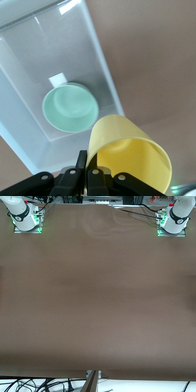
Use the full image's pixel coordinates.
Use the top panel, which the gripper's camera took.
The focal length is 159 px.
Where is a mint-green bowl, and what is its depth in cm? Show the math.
Position in the image: (70, 108)
Opposite edges: (54, 88), (87, 129)
Apparent size = sqrt((87 - 54)^2 + (129 - 88)^2) = 53 px
Actual size: about 12.4 cm
Distance = focal length * actual size / apparent size = 159 * 12.4 / 53 = 37.2 cm
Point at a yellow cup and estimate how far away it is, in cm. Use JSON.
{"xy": [129, 159], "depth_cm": 20.1}
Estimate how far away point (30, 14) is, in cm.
29.6
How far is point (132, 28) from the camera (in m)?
0.313
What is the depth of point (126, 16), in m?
0.304
